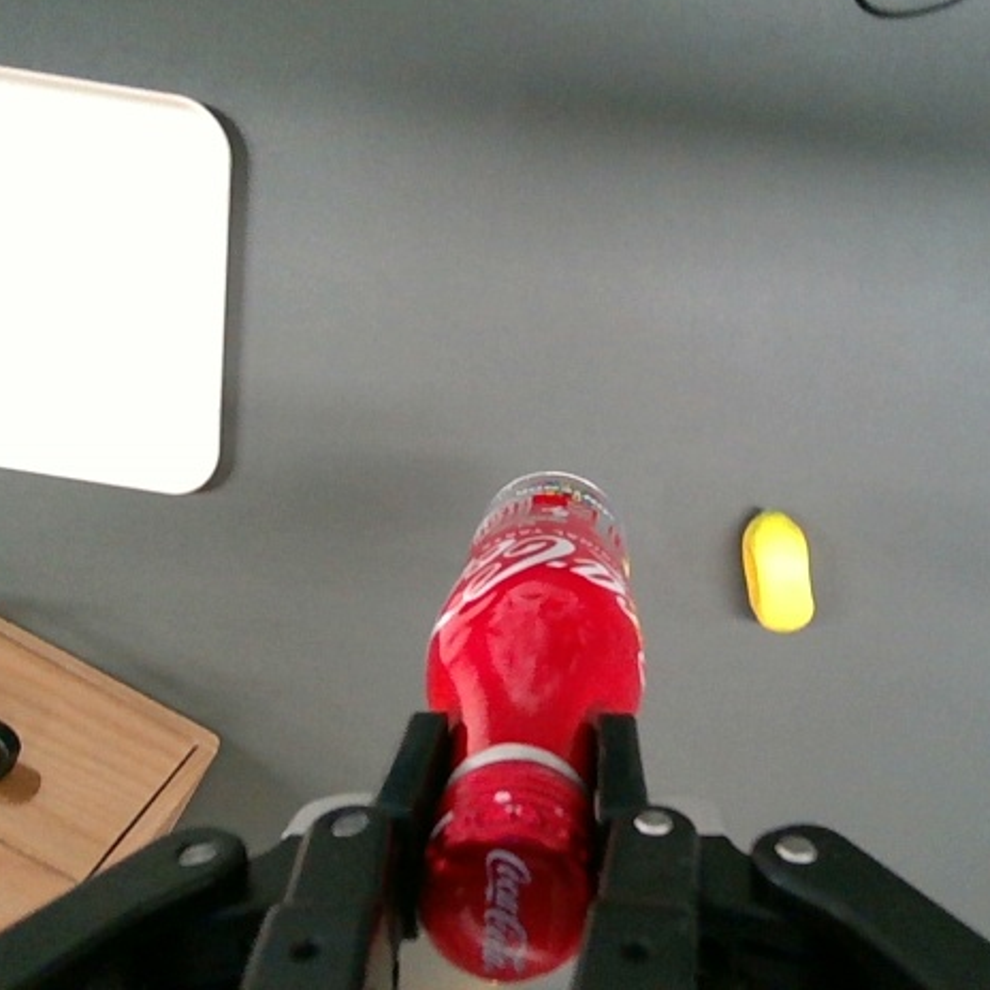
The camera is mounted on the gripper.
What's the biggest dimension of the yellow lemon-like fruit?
I'd put the yellow lemon-like fruit at 8.2cm.
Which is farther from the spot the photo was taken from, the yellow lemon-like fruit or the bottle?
I'd go with the yellow lemon-like fruit.
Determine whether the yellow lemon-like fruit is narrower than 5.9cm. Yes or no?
yes
